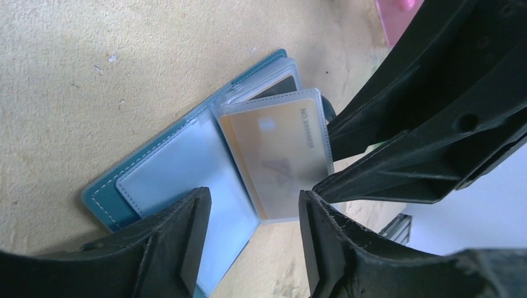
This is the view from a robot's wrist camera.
From the fingertips, the distance to the tan credit card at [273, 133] comes to 3.6 cm.
